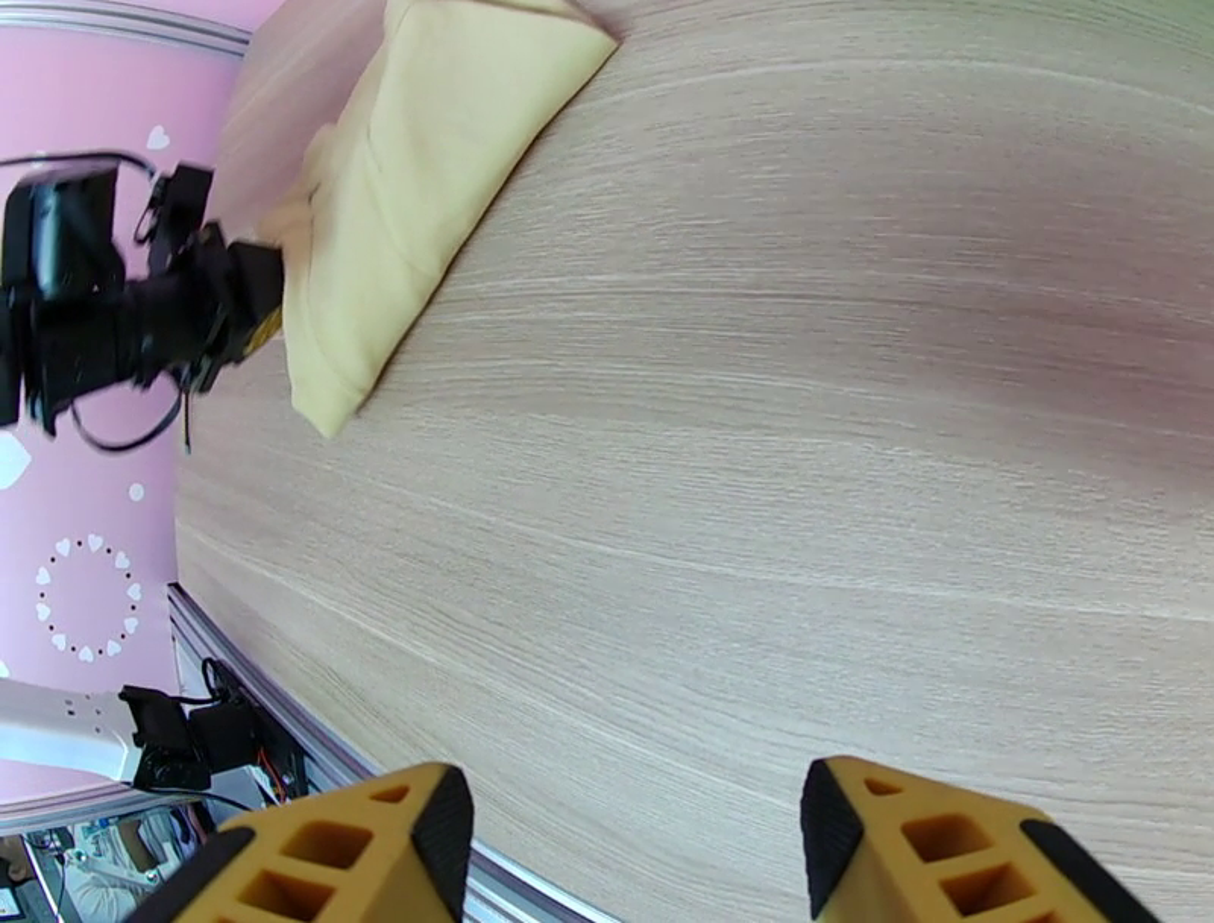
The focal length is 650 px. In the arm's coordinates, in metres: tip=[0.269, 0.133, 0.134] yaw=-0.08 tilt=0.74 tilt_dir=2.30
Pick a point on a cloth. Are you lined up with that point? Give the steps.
Cloth: pixel (465, 78)
Going straight down, the gripper lands at: (853, 628)
Gap right in the image ≈ -0.168 m
Gap up in the image ≈ 0.252 m
Image right, in the arm's axes = (cos(yaw), sin(yaw)) = (cos(-0.08), sin(-0.08)) = (0.997, -0.080)
Image up, in the arm's axes = (-sin(yaw), cos(yaw)) = (0.080, 0.997)
Move = gap right * image right + gap up * image up = -0.168 * (0.997, -0.080) + 0.252 * (0.080, 0.997) = (-0.147, 0.265) m
Target = tip + move = (0.269, 0.133) + (-0.147, 0.265) = (0.122, 0.398) m
Length of the move = sqrt((-0.147)^2 + 0.265^2) = 0.303 m
Lined up (within 0.02 m)? 0.303 >= 0.02, so no
